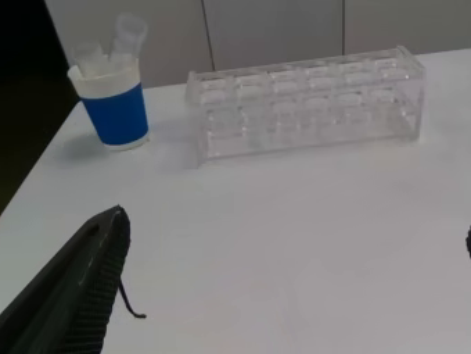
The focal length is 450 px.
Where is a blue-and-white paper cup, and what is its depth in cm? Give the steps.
Position in the image: (108, 93)
Endpoints: (104, 75), (116, 149)
Size in pixels = sqrt((116 - 104)**2 + (149 - 75)**2) = 75 px
True size ~ 8.4 cm
Depth = focal length * true size / size in pixels = 450 * 8.4 / 75 = 50.4 cm
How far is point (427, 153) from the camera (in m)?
0.451
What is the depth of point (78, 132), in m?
0.578
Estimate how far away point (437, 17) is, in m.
1.108
